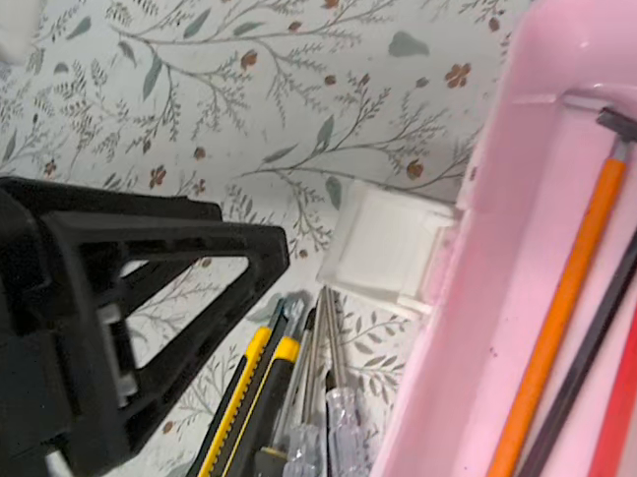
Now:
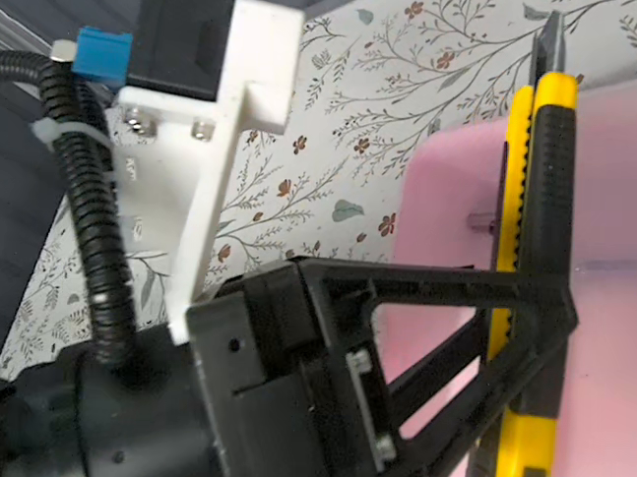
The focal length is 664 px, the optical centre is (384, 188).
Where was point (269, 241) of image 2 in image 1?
[306, 59]
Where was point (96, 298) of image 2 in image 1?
moved
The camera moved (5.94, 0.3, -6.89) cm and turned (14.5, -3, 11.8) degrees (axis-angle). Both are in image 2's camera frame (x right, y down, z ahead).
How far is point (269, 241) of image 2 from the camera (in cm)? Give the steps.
Match in image 1: (306, 59)
Lens distortion: small, but non-square pixels can throw off triangulation
Estimated depth ≈ 54.1 cm
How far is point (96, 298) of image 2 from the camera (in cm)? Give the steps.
Match in image 1: it moved, so can't triangulate
Estimated depth ≈ 16.3 cm
